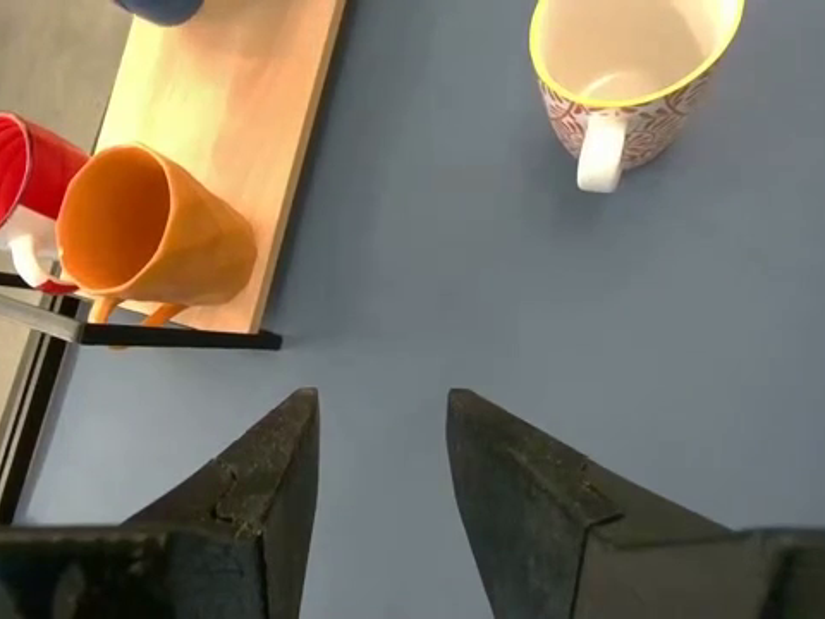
<question>To line up the gripper with the yellow-rimmed cream mug seen at (x=624, y=52), which way, left or right, should the yellow-rimmed cream mug seen at (x=624, y=52) be moved in the camera's view?</question>
<answer>left</answer>
<question>To centre the red mug seen at (x=12, y=165), which direction would be counterproductive to pan, left or right?</question>
<answer>right</answer>
<question>If I tell someone standing where the camera is to look right of the orange mug seen at (x=131, y=203) to find the yellow-rimmed cream mug seen at (x=624, y=52), is that correct advice?</question>
<answer>yes</answer>
